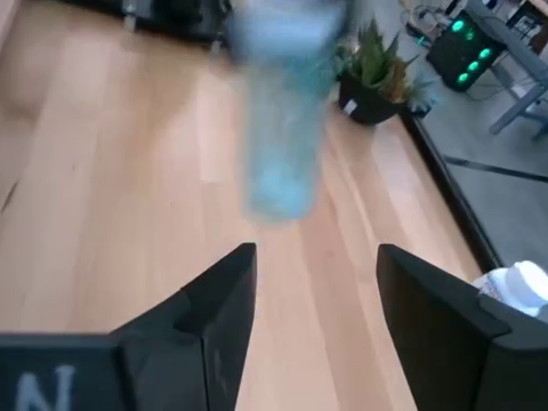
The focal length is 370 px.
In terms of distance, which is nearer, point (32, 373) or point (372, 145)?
point (32, 373)

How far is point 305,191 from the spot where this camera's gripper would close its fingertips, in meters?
0.023

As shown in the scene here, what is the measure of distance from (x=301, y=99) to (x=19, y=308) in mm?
233

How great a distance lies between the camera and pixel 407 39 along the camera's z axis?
3457mm

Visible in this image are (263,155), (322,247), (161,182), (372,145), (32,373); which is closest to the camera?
(32,373)

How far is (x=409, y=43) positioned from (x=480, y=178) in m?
1.675

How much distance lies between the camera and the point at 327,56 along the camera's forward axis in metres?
0.094

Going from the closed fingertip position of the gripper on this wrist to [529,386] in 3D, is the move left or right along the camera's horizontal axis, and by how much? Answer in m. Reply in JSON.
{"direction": "right", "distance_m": 0.022}

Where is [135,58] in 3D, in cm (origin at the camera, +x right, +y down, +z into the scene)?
(-16.0, -17.0, 42.6)

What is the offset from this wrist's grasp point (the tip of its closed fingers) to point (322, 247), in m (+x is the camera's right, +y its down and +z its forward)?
(0.034, 0.024, 0.254)

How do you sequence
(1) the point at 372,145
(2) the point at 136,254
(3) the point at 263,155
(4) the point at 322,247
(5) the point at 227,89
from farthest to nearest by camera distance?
1. (1) the point at 372,145
2. (5) the point at 227,89
3. (4) the point at 322,247
4. (2) the point at 136,254
5. (3) the point at 263,155

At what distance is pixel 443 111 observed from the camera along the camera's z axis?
9.368ft

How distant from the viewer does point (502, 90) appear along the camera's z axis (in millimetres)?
3437

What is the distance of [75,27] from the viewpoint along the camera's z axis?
0.417 m

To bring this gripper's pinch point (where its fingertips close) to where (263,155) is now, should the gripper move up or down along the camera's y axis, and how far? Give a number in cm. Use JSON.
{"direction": "up", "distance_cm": 3.2}

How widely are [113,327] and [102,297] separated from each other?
0.023 metres

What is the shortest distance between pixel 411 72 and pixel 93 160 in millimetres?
396

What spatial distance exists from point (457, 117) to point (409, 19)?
4.668 feet

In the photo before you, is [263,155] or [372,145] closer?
[263,155]

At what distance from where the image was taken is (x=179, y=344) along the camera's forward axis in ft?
0.187

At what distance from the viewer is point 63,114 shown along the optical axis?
337mm

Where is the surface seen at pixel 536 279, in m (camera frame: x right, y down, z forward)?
(0.239, 0.067, 0.328)

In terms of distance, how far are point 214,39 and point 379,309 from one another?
0.387 metres

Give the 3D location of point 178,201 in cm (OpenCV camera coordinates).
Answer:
(-8.4, -0.4, 32.9)

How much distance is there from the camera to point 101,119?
0.351 meters

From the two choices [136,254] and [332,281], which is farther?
[332,281]

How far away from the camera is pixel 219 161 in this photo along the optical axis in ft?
1.247
